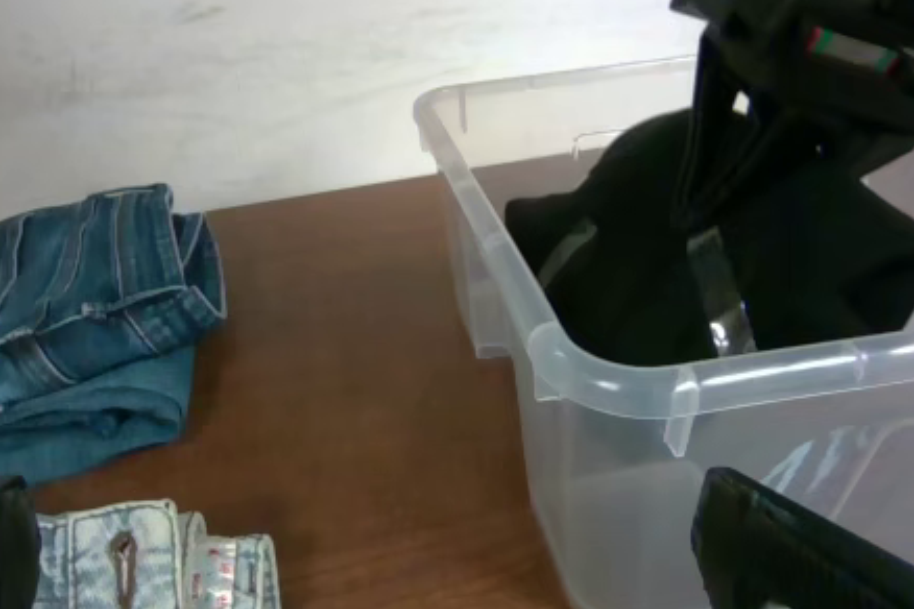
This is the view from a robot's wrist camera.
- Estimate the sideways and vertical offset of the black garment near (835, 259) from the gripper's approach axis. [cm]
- It's 15.5 cm right and 2.3 cm down in the gripper's frame.
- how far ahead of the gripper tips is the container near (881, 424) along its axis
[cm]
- Roughly 8.0 cm.
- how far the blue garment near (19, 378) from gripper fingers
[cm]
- Something like 30.4 cm.
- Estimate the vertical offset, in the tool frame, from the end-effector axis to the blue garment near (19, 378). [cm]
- In the gripper frame, the vertical correction needed to align with the blue garment near (19, 378) is 12.8 cm down.
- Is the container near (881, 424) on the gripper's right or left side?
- Right, that's it.
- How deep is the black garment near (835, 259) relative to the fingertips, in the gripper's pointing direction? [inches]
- Something like 5.2 in.
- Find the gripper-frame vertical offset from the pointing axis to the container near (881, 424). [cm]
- In the gripper frame, the vertical correction needed to align with the container near (881, 424) is 5.0 cm down.
